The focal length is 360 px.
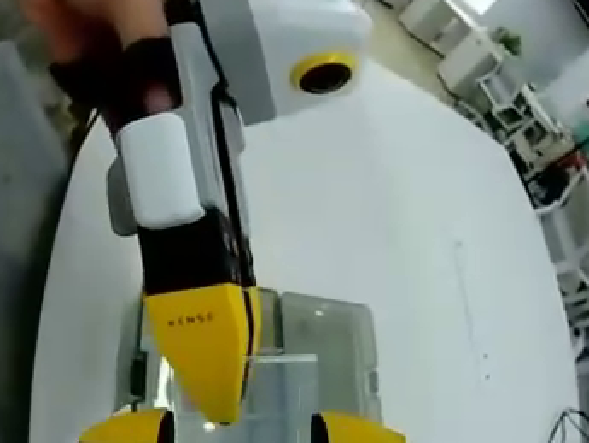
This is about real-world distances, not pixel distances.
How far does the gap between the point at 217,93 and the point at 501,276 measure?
0.691 metres

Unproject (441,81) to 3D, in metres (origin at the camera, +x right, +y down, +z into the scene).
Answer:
(1.657, -1.557, 3.576)

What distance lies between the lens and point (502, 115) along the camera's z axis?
9.909 ft

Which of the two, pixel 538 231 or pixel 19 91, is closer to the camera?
pixel 19 91

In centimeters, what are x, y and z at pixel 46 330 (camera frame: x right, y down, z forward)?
(-19.1, 8.3, 22.4)

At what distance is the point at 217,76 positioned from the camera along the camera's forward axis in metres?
0.129

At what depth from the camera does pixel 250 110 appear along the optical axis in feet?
0.518

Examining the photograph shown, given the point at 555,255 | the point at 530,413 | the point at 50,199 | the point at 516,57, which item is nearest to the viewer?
the point at 50,199

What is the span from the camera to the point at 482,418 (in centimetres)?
43.0

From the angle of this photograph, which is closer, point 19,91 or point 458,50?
point 19,91

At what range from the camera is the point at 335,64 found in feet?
0.437

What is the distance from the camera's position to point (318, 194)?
457 millimetres

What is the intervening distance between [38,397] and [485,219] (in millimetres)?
811

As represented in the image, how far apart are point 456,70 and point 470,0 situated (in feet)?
6.132

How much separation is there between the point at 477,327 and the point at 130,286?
0.509 metres

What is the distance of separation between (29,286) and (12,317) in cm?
3.4

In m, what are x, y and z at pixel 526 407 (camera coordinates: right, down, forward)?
(0.452, 0.328, 0.510)

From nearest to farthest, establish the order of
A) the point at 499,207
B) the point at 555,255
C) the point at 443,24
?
the point at 499,207 < the point at 555,255 < the point at 443,24

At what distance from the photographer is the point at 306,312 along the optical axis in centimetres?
32.7

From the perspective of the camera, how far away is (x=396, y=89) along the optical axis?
791 millimetres

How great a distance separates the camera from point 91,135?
33.0 centimetres

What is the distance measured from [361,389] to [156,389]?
194 mm

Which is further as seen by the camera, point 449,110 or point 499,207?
point 449,110
